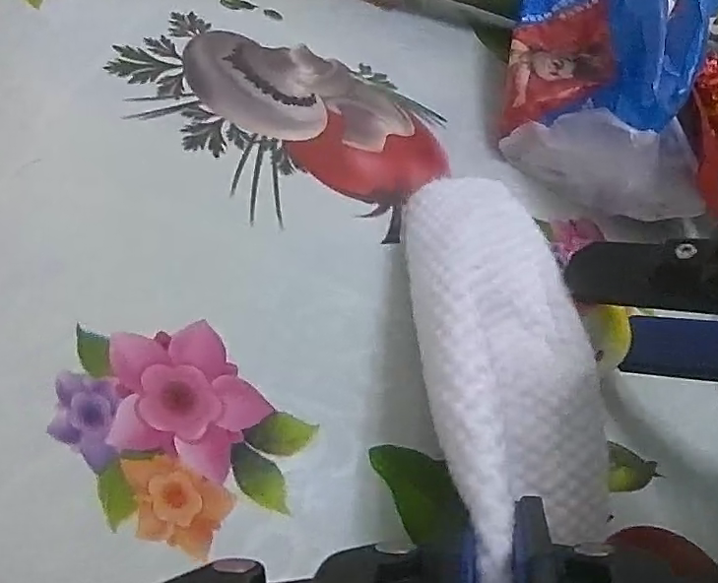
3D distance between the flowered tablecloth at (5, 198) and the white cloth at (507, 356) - 13.2 cm.
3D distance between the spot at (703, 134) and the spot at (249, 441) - 22.1 cm.
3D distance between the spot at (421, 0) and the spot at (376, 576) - 31.3 cm.
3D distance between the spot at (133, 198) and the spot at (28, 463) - 8.4 cm.
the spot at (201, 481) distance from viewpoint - 15.5 cm.
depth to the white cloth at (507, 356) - 16.8 cm.
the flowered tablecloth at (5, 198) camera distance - 17.3 cm.
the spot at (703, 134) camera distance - 27.4 cm.
